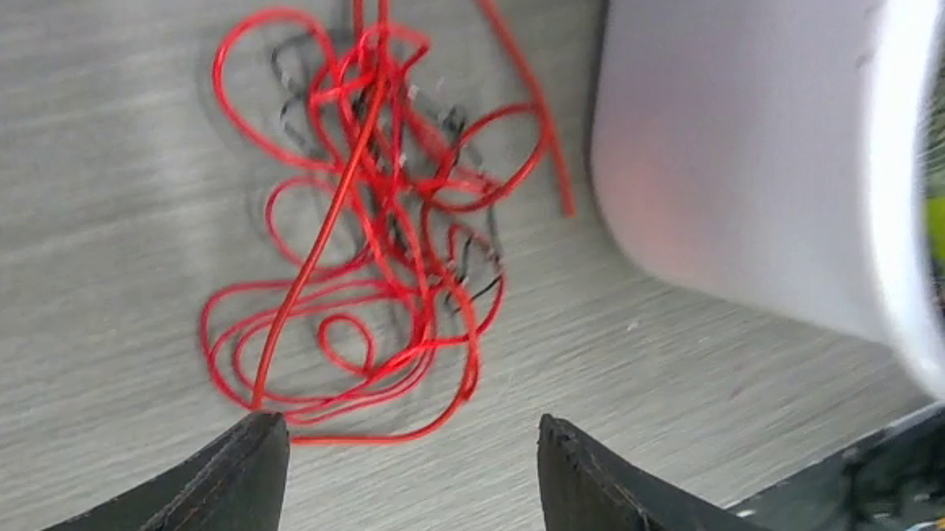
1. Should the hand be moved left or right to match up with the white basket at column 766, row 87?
Right
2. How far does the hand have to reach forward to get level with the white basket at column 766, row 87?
Approximately 8.5 centimeters
